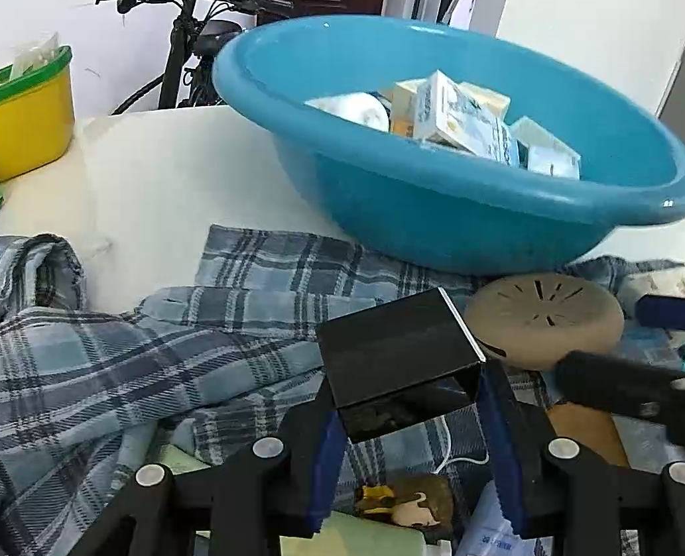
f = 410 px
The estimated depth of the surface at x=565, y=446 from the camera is 7.1 cm.
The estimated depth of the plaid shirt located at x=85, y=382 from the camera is 13.9 cm.
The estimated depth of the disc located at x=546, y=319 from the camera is 16.8 cm.
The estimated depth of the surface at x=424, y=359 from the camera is 10.3 cm.
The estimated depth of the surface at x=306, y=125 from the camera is 14.7 cm.
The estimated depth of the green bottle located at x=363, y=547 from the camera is 11.4 cm.
